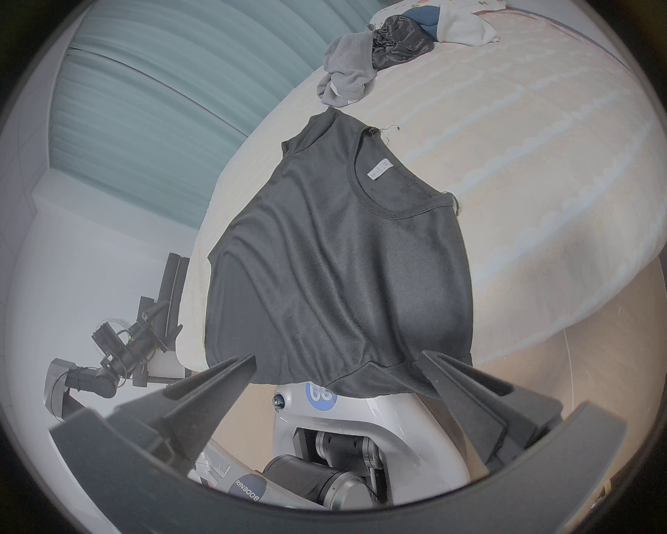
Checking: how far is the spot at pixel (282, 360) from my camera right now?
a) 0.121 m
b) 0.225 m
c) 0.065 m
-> b
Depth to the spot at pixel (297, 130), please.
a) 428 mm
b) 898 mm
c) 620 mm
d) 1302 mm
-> a
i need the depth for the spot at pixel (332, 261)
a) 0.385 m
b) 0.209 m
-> b
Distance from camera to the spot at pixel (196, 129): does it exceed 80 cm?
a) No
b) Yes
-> b
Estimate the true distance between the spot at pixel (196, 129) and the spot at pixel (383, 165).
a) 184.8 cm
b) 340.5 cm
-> a
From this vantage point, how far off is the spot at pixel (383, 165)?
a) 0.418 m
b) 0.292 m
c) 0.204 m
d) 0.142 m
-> c
